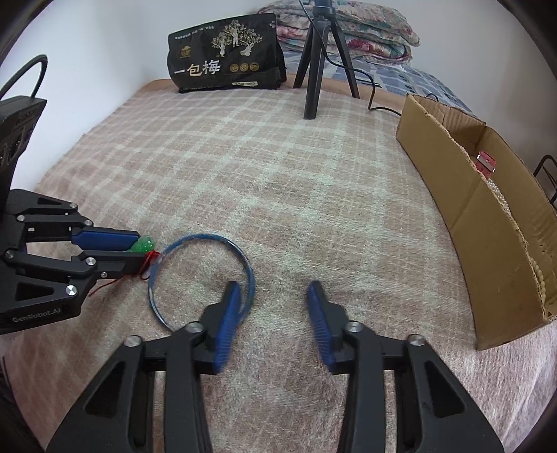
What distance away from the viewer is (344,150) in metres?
0.20

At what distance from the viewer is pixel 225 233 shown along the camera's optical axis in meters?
0.14

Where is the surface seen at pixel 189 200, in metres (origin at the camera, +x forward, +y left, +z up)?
(0.164, 0.069, 0.026)

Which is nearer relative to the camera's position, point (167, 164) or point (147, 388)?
point (147, 388)

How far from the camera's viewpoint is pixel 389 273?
12.0 centimetres

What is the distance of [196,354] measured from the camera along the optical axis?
67 millimetres

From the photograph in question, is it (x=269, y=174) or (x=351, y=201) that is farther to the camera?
(x=269, y=174)

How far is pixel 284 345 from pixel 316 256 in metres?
0.06

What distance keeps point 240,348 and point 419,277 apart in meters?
0.12

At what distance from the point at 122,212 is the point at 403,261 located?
234mm

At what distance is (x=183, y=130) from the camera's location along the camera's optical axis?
0.24m

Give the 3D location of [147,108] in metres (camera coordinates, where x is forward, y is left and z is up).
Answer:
(0.320, 0.251, 0.244)

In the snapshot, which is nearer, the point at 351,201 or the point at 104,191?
the point at 351,201

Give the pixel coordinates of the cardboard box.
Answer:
[487, 244]

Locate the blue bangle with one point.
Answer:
(181,244)

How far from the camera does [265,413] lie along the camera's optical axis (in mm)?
80

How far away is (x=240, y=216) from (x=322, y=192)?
0.216 ft

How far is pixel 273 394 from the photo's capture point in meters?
0.09

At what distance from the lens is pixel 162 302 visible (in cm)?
11.5
